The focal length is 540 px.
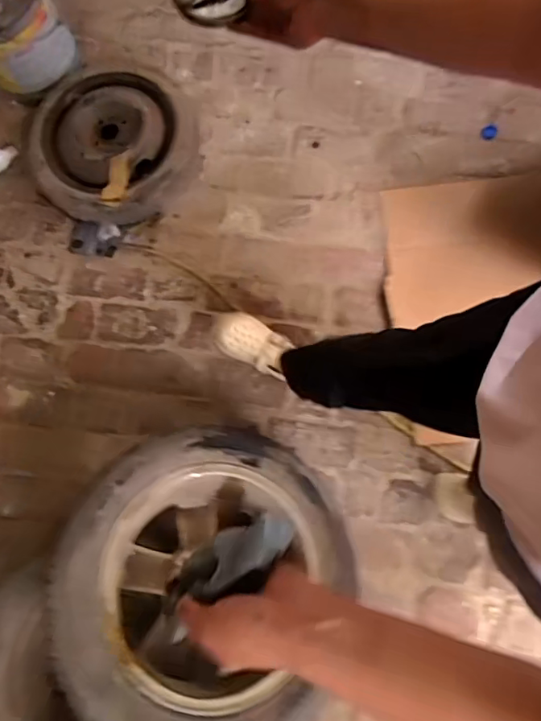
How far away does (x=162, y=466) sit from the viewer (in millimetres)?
1090

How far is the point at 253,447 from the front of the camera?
116.8 centimetres

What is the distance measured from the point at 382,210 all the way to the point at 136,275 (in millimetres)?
682

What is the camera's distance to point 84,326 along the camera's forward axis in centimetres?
140.5

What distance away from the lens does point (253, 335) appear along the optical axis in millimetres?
1244

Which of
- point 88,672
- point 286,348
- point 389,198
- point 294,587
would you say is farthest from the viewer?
point 389,198

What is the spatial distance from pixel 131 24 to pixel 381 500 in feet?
5.003

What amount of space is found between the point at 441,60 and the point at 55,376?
4.006ft

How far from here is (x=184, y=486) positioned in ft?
3.719

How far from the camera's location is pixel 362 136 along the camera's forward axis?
1482 millimetres

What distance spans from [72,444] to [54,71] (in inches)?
39.52

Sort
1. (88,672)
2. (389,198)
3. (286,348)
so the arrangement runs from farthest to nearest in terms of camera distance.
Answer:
1. (389,198)
2. (286,348)
3. (88,672)

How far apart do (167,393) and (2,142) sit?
87.9 centimetres

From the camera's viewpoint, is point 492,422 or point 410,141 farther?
point 410,141

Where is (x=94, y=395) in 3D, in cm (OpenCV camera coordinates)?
(-45.1, 8.7, 139.4)

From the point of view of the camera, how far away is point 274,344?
4.115ft

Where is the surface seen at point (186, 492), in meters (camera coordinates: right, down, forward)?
(-0.175, 0.273, 1.151)

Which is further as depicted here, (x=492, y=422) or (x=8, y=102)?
(x=8, y=102)

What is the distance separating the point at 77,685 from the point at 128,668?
8.1cm

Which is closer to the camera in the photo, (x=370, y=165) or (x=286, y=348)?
(x=286, y=348)

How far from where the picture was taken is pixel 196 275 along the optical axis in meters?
1.419

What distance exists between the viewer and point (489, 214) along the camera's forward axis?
142.6cm

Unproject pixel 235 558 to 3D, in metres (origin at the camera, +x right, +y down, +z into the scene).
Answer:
(-0.026, 0.146, 0.414)
